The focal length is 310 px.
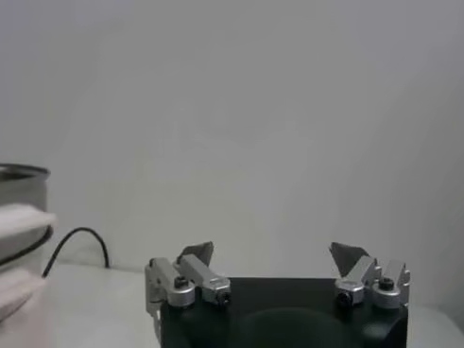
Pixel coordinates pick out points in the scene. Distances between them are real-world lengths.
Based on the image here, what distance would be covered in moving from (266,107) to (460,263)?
42.8 cm

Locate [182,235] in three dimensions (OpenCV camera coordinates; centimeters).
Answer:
(-9.2, 11.6, 60.0)

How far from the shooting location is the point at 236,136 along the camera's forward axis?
55.4 cm

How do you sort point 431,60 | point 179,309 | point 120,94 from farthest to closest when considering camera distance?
point 120,94, point 431,60, point 179,309

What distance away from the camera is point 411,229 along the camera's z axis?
1.652ft

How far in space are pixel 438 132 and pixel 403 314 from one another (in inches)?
17.79

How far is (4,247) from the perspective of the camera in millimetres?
298

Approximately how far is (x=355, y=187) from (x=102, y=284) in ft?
1.589

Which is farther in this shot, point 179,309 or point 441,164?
point 441,164

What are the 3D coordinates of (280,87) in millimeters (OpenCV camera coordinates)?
(84, -148, 526)

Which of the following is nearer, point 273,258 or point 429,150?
point 429,150

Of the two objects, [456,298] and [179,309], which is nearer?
[179,309]

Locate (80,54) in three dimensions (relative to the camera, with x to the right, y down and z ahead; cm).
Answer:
(-28.8, -22.9, 61.8)

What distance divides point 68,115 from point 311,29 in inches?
19.19

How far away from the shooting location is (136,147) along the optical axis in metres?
0.603

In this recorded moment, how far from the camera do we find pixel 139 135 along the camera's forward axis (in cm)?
59.9

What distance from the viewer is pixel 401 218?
1.657ft

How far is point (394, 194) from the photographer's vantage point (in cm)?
50.3

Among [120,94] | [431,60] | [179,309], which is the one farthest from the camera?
[120,94]

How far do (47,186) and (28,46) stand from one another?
0.925 ft

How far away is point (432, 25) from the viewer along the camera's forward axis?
0.460m

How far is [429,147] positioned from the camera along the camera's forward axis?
0.482 m

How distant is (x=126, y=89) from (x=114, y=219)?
25.4cm
